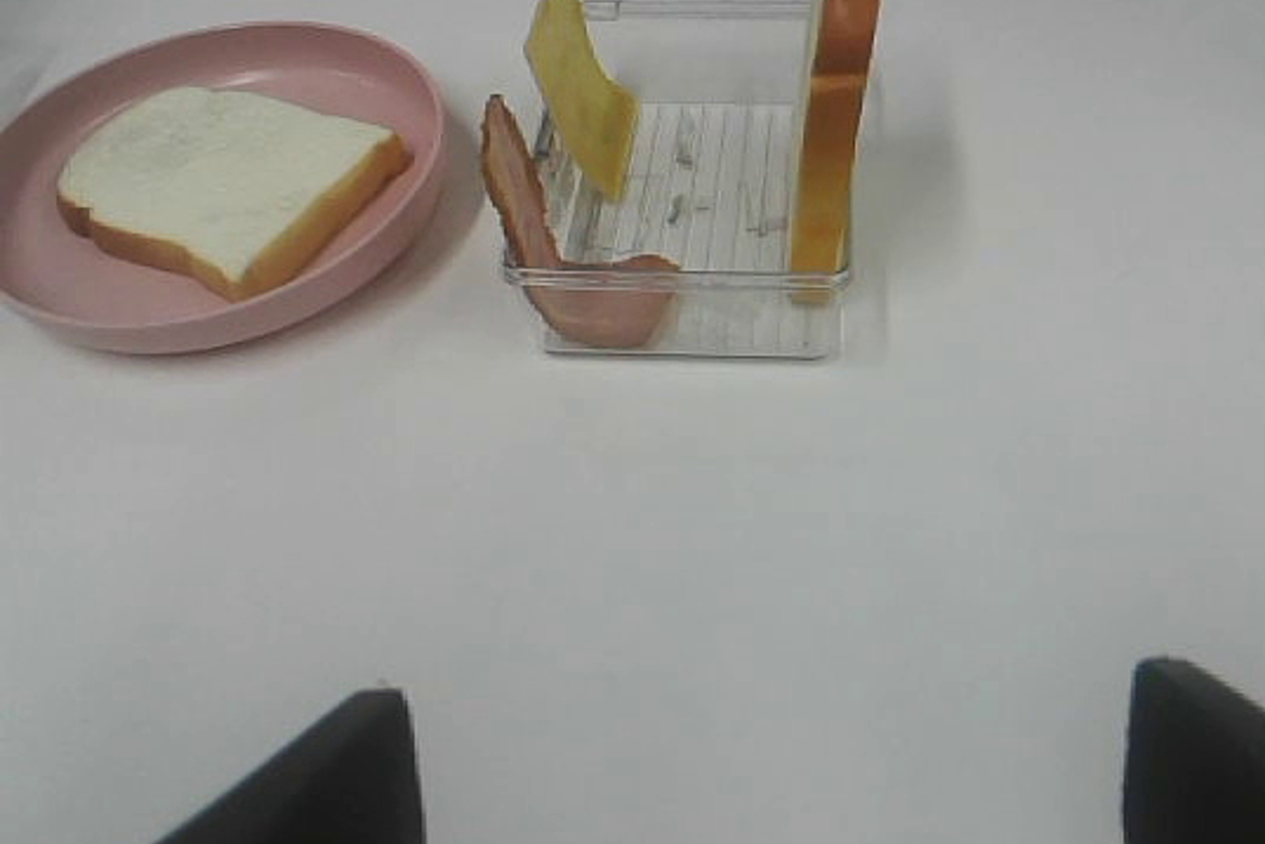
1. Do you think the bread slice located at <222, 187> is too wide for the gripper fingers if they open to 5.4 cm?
Yep.
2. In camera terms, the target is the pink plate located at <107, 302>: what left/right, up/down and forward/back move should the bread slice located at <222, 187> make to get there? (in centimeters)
Left by 4.3 cm, down by 5.0 cm, back by 1.0 cm.
